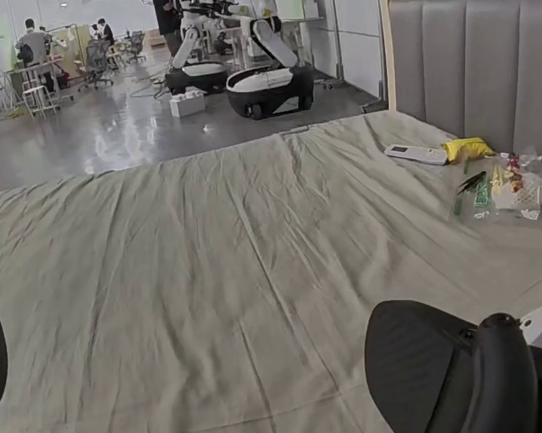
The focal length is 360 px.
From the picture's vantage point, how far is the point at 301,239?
59.7 centimetres

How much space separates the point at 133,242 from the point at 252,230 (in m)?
0.22

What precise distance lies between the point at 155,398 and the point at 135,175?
0.67m

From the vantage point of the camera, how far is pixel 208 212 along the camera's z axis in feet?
2.29

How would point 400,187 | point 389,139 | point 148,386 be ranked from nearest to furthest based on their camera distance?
point 148,386 < point 400,187 < point 389,139

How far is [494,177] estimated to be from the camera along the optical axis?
61.1 centimetres

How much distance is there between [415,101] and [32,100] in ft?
17.66

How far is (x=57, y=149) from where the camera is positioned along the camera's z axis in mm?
2940

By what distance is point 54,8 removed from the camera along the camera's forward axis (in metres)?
5.19

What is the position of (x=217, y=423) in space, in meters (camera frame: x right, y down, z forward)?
(-0.042, 0.216, 0.331)

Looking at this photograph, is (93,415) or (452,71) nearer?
(93,415)

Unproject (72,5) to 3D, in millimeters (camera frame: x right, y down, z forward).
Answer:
(-3787, -4095, 5295)

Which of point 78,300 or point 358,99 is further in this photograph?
point 358,99

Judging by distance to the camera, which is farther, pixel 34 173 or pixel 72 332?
pixel 34 173

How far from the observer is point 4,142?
131.39 inches

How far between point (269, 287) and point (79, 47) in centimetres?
675.7

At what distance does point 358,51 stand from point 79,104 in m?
4.03

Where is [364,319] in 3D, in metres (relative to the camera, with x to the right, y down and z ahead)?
(0.120, 0.131, 0.439)

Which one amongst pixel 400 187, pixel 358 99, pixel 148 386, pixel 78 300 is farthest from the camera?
pixel 358 99

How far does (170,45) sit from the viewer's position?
405.1cm

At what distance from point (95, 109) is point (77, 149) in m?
1.59

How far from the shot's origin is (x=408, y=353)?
9.0 cm

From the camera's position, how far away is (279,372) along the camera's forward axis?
0.39m
